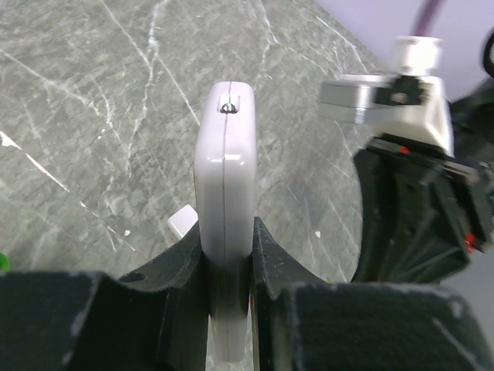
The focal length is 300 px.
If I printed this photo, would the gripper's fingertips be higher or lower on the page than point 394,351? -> higher
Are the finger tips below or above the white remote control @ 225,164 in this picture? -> below
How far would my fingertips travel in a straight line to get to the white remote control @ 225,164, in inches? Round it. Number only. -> 3
